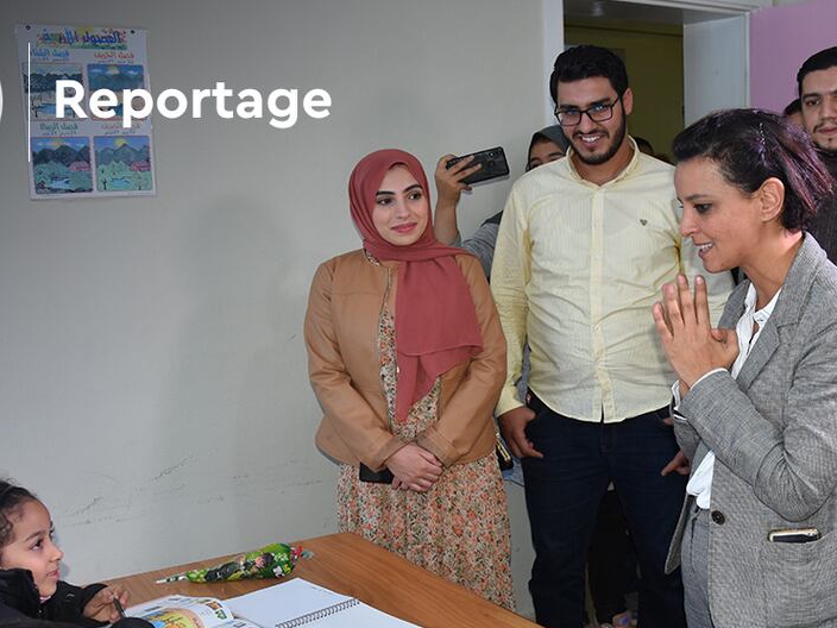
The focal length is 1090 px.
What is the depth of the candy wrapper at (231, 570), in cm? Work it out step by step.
Endpoints: (158, 579), (295, 571)
True size ≈ 28.6 cm
Size in pixels = √((295 - 158)² + (579 - 571)²) = 137 px
Depth = focal length × true size / size in pixels = 1090 × 28.6 / 137 = 227.5 cm
